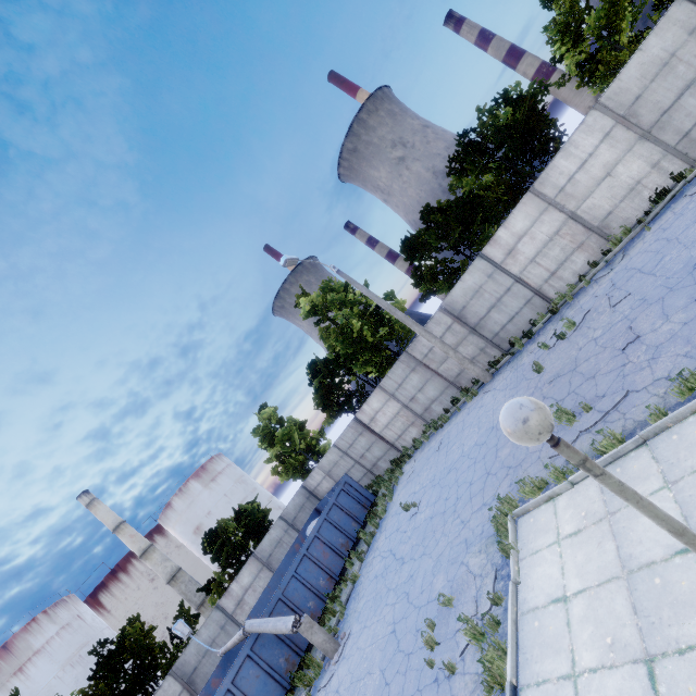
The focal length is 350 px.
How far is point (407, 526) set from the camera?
1283 centimetres

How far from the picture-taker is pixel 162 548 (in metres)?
74.6

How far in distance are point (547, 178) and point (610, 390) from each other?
29.8ft

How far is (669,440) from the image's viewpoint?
5.44 metres

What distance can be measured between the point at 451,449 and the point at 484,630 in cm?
821

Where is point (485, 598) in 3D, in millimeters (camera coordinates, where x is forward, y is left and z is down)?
(6723, -2658, 4842)

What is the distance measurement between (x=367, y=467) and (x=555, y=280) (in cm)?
1512

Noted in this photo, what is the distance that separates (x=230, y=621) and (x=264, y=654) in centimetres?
752

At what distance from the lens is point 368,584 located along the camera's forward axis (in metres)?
12.5

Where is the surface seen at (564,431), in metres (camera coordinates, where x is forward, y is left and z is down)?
(8.01, -4.99, 1.91)

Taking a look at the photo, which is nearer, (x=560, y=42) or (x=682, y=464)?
(x=682, y=464)

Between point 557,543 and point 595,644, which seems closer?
point 595,644

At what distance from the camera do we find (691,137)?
35.9 ft

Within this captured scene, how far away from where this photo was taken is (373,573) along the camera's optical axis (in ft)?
41.8

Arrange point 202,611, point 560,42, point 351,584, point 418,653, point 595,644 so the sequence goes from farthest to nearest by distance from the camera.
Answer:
point 202,611
point 560,42
point 351,584
point 418,653
point 595,644

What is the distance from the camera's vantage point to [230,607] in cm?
1867

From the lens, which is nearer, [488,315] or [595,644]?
[595,644]

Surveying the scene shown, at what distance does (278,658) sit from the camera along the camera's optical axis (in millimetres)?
12484

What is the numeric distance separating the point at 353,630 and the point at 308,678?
217 centimetres

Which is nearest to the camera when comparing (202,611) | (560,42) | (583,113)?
(560,42)

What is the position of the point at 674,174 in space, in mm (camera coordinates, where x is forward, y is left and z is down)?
(11453, -10755, -5709)

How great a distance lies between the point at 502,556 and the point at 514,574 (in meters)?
0.52

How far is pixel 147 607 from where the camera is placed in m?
68.1
